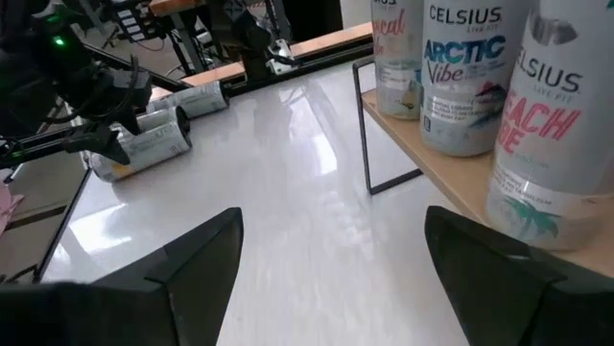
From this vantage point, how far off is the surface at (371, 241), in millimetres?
363

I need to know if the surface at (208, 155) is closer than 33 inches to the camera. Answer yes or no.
yes

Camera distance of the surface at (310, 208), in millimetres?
420

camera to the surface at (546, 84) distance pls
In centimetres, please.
11.6

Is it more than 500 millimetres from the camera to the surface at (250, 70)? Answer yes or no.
yes

